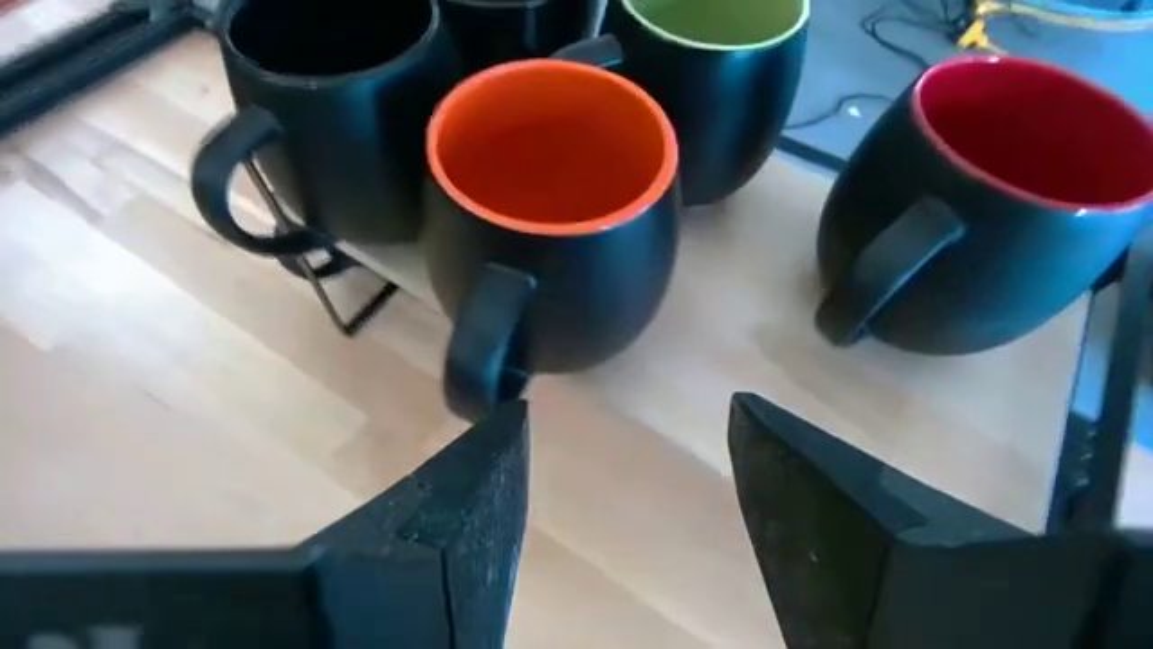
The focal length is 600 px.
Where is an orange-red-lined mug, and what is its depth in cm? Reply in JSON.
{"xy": [553, 195], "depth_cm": 24.6}
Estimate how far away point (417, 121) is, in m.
0.24
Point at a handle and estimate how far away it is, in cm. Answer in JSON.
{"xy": [926, 228], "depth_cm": 20.2}
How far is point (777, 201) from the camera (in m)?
0.34
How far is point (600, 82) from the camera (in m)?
0.22
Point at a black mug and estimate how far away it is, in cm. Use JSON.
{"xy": [986, 208], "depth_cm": 19.8}
